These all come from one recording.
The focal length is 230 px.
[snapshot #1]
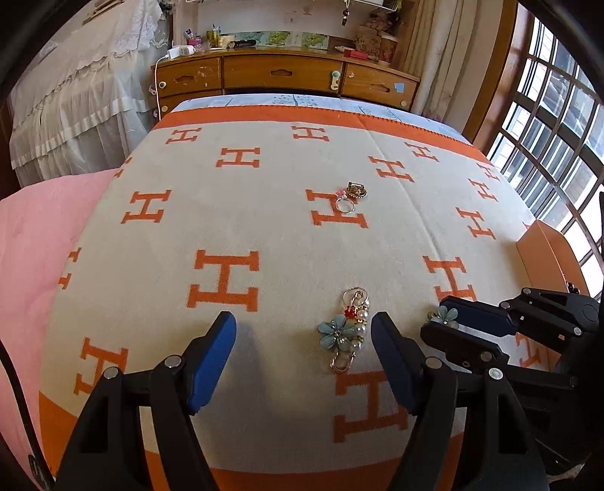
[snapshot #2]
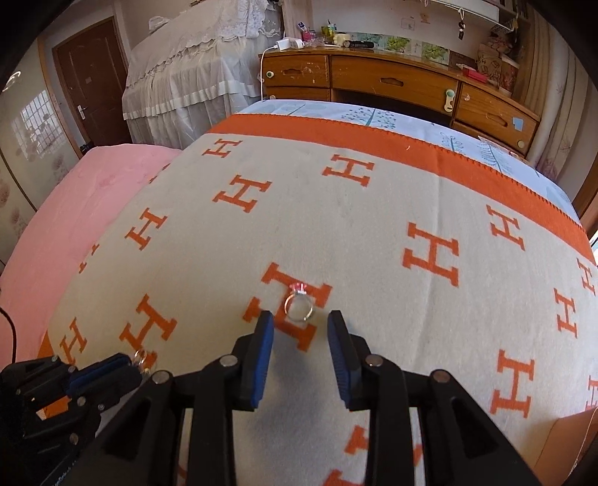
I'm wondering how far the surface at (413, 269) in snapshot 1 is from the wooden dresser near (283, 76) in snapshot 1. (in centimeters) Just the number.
94.3
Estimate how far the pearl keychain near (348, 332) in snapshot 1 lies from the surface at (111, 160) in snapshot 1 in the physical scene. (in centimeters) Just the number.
134.9
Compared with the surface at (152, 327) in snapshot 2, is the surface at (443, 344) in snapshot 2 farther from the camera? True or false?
false
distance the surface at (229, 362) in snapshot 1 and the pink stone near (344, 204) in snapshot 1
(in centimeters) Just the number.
15.3
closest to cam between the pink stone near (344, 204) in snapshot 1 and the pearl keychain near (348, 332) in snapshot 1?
pearl keychain
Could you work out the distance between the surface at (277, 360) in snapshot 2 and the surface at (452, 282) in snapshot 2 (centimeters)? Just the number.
12.6
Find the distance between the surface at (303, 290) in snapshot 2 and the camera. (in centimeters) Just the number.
14.3
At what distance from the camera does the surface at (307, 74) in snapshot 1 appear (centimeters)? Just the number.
72.4
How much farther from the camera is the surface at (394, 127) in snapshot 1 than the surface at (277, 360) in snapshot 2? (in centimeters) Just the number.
21.6
